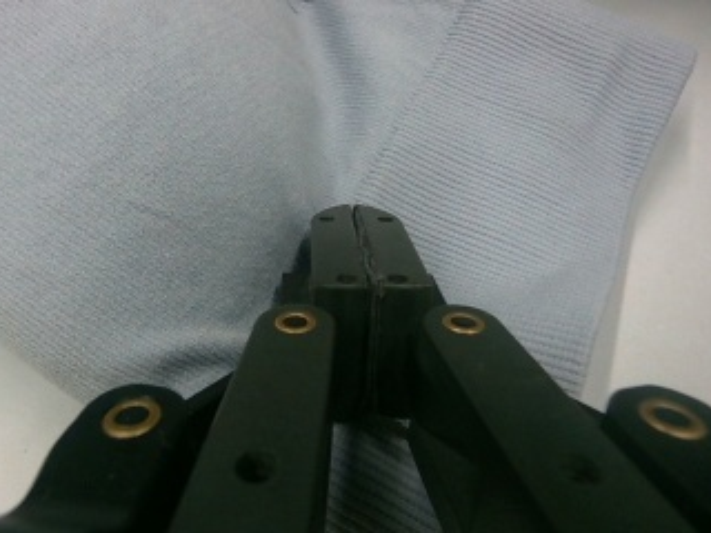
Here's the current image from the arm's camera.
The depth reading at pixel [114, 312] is 83 millimetres.
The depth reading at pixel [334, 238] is 94 millimetres.
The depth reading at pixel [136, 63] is 89 millimetres.
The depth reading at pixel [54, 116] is 83 millimetres.
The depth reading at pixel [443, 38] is 134 millimetres.
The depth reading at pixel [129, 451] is 54 millimetres.
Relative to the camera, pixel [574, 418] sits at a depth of 57 millimetres.
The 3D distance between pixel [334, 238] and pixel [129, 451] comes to 53 millimetres.
